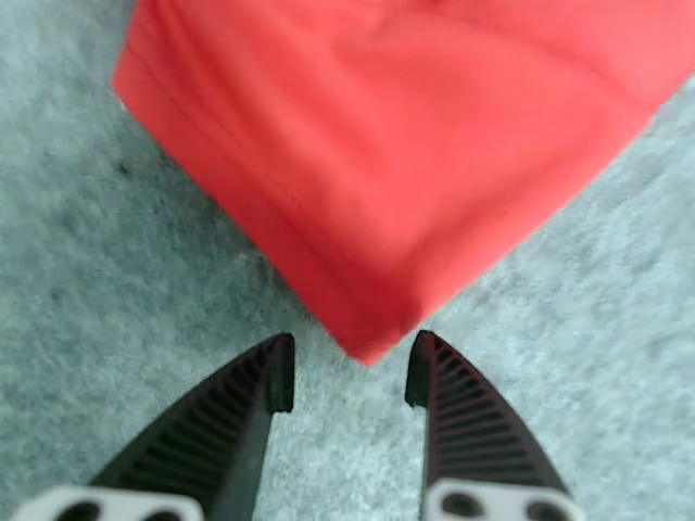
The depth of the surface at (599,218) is 15.5 cm.
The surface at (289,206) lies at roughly 14.2 cm from the camera.
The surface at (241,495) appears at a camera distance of 8.9 cm.
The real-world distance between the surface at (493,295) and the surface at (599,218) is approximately 4.2 cm.
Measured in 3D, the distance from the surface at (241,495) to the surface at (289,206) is 7.9 cm.
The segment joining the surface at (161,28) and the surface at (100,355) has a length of 9.6 cm.
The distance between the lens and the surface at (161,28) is 14.3 cm.
